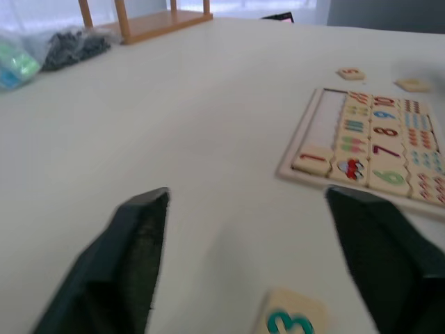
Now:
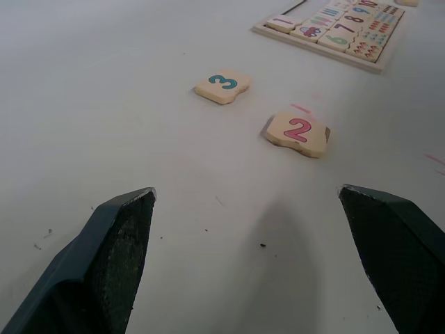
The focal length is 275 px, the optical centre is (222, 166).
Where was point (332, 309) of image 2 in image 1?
out of view
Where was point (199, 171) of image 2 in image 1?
out of view
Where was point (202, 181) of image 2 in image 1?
out of view
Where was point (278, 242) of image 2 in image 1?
out of view
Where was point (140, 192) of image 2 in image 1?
on the gripper
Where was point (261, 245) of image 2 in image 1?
out of view
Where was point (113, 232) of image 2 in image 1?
on the gripper
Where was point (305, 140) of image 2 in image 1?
out of view
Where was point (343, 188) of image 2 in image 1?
on the gripper
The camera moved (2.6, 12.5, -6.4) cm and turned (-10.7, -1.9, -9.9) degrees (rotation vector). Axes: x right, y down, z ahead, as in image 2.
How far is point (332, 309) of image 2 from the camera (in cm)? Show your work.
In image 1: out of view, so can't triangulate
Depth by eye ≈ 10.8 cm
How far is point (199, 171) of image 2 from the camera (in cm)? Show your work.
In image 1: out of view, so can't triangulate
Depth by eye ≈ 15.4 cm
